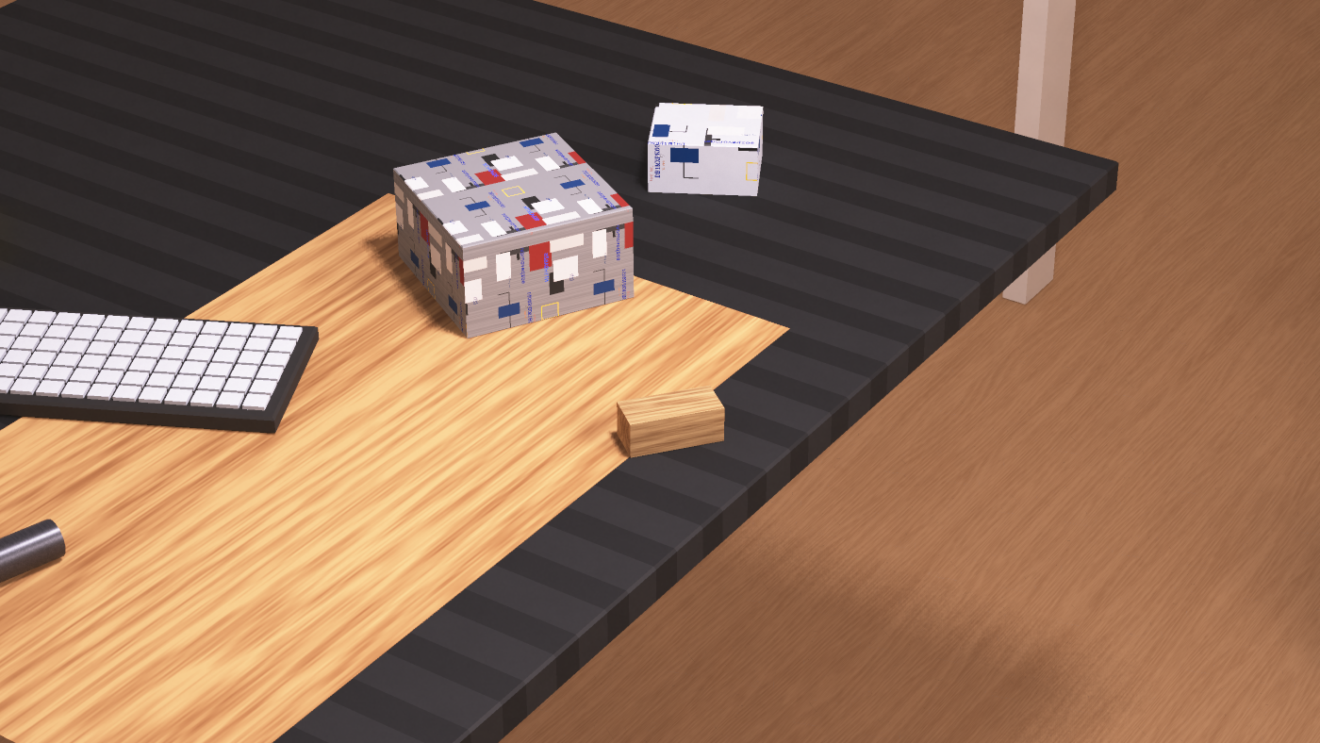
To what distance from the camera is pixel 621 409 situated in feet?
6.116

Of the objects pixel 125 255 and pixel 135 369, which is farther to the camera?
pixel 125 255

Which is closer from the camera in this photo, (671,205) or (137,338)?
(137,338)

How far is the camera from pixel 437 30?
8.119 feet

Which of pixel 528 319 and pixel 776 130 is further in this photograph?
pixel 776 130

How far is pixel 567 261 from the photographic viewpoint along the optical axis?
6.583 ft

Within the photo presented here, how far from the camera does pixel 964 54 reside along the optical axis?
4.462 m

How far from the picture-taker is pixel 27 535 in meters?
1.741

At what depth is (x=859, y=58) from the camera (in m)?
4.449

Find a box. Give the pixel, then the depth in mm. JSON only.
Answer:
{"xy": [705, 149], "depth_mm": 2173}

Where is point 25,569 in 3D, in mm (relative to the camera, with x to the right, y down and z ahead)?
(-415, 130, 1742)

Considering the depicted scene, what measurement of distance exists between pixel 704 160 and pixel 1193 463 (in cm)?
142.1

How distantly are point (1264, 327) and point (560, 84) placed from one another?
162.7 centimetres

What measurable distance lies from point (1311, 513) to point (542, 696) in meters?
1.864

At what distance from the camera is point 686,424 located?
186.3 centimetres

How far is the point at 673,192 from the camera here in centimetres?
219.6

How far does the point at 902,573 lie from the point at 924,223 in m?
1.124

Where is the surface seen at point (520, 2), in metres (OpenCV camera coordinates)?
(-0.132, -0.350, 2.528)
